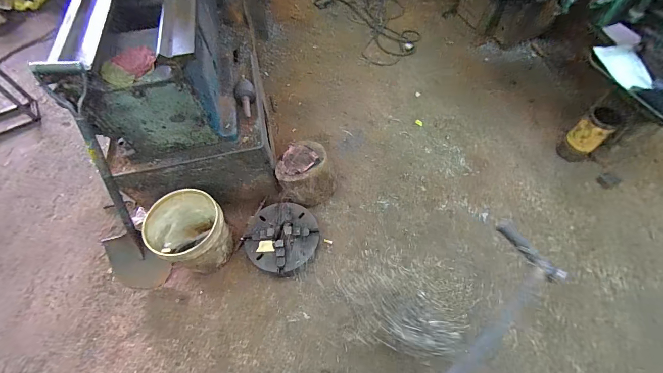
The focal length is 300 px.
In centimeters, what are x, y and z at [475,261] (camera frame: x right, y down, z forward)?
(65.9, 34.2, 139.4)

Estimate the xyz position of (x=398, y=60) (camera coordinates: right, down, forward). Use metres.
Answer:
(0.471, -0.887, 2.140)

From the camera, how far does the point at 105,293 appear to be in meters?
1.38

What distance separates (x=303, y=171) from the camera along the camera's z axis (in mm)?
1379

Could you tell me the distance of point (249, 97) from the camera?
138.2 centimetres

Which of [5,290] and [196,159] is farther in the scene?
[5,290]

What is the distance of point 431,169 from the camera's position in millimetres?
1638

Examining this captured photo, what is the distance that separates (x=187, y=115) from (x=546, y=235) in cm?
167.4

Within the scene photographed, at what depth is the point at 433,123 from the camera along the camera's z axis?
5.942 feet

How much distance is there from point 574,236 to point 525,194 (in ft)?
0.91

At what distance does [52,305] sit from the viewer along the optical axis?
4.416ft

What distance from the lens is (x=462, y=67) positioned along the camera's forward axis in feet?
6.77

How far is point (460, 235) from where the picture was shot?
1.45 metres

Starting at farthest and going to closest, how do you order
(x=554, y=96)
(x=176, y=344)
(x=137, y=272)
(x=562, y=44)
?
(x=554, y=96) > (x=562, y=44) > (x=137, y=272) > (x=176, y=344)

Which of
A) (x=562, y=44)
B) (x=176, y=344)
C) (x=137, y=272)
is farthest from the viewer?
(x=562, y=44)

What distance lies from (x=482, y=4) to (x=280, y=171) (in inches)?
70.44

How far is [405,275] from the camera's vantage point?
1024mm

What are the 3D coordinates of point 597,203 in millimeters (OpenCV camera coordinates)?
(1269, 83, 1450)

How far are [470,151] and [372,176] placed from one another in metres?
0.58

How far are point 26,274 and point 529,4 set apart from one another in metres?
3.07

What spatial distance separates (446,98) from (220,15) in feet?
4.80

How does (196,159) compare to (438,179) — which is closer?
(196,159)
